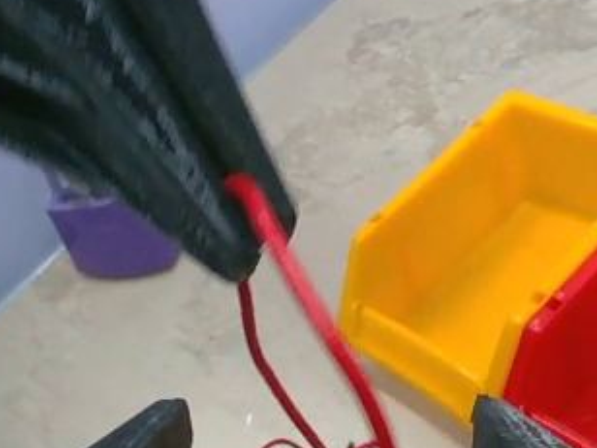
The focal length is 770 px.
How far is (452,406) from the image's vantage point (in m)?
0.390

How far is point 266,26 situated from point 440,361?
0.546 meters

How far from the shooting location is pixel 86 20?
10.3 cm

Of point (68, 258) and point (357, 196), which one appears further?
point (68, 258)

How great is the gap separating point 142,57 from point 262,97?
632 mm

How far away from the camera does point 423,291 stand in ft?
1.563

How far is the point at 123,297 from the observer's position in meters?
0.601

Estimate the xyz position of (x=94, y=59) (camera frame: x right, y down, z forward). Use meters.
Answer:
(-0.027, -0.021, 0.105)

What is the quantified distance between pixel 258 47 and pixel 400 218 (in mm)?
457

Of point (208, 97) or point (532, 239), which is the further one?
point (532, 239)

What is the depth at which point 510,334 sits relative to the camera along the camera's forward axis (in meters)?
0.354

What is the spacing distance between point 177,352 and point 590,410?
0.924 ft

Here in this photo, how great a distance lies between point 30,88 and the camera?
122mm

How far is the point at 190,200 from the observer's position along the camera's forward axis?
0.118 metres

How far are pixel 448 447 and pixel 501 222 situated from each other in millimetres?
164

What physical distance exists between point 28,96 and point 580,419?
1.126 feet

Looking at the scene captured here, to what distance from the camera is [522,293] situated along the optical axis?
1.502ft

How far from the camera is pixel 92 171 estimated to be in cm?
13.4

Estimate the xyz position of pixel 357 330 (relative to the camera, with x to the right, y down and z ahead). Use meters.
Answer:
(0.035, 0.063, 0.441)

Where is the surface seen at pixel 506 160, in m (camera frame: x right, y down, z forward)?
(0.131, -0.039, 0.482)

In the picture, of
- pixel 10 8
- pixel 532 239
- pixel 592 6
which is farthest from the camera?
pixel 592 6

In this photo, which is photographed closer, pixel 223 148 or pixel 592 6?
pixel 223 148

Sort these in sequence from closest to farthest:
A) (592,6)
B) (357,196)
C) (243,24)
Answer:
(357,196)
(592,6)
(243,24)
